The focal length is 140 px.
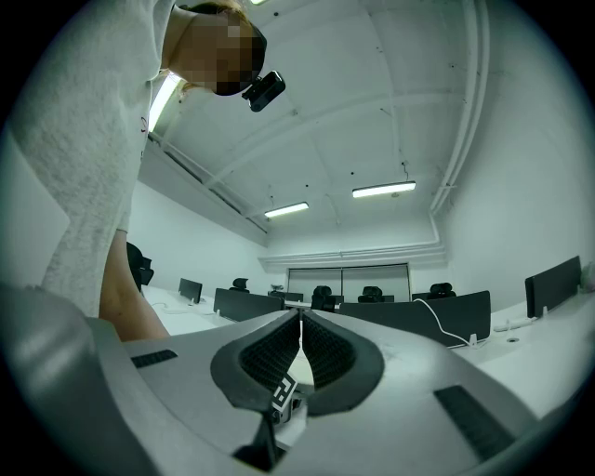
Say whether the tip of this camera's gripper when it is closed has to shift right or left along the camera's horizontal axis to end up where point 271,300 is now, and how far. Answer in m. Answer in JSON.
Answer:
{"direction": "left", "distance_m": 0.162}

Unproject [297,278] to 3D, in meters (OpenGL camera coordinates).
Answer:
(-0.033, -1.296, -4.237)

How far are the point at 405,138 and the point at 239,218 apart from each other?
4435 mm

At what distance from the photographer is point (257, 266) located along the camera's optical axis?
4301 millimetres

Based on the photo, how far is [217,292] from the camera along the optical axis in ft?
3.622

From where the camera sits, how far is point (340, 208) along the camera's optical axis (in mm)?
3742

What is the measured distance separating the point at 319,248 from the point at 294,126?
302.5 centimetres

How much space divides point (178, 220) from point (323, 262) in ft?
12.123

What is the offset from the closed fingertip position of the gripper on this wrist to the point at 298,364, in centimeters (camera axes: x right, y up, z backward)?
(0.9, -32.6, -22.3)

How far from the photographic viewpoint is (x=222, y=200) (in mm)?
3584

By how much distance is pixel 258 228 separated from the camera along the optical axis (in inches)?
185.40

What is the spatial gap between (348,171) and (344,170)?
83 mm

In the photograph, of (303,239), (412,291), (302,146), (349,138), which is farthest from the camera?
(303,239)

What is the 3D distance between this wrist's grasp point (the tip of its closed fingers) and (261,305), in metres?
0.900

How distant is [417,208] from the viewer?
308.3cm

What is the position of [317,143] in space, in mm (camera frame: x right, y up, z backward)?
(347, 1665, -2238)

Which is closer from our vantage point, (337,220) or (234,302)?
(234,302)

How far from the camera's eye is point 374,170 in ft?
8.403

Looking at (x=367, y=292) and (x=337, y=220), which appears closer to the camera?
(x=367, y=292)

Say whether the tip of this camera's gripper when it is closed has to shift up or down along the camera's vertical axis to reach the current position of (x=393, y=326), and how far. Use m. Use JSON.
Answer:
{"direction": "down", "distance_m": 0.369}

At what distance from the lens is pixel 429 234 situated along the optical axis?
2721 mm

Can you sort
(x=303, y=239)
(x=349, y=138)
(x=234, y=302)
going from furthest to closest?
(x=303, y=239), (x=349, y=138), (x=234, y=302)

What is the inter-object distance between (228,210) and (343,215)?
3.320m

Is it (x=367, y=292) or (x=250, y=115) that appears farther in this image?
(x=367, y=292)

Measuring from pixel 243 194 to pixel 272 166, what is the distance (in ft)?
4.544

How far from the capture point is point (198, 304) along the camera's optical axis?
1228mm

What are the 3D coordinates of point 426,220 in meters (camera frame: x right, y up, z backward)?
(3.272, 0.403, -2.846)
